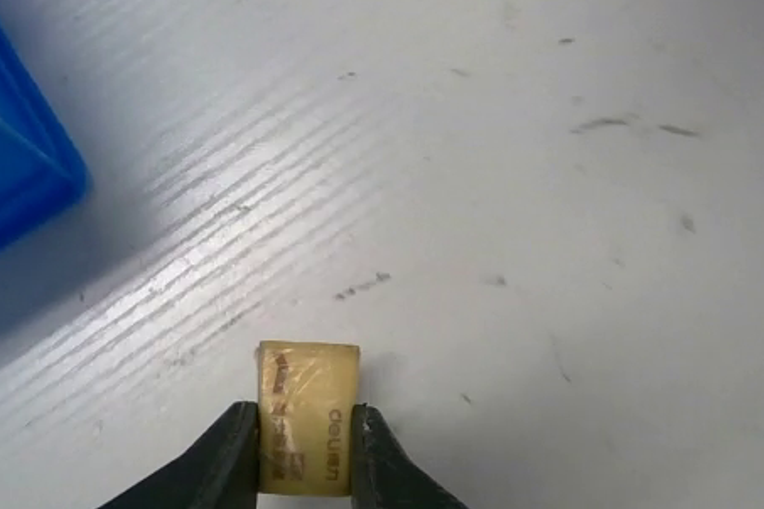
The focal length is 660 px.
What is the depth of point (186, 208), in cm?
17.9
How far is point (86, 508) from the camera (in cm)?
17.7
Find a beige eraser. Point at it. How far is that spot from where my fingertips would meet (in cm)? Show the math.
Where the fingertips would meet: pixel (305, 419), depth ~ 14.9 cm
Beige eraser: pixel (306, 380), depth ~ 15.2 cm
Forward = object depth - fingertip depth = 15.2 - 14.9 = 0.3 cm
Right of the fingertips ~ 0.0 cm
Down from the fingertips ~ -0.9 cm
Straight-line distance = sqrt(forward**2 + right**2 + down**2) = sqrt(0.3**2 + 0.0**2 + (-0.9)**2) = 0.9 cm
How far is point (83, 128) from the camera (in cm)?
17.9
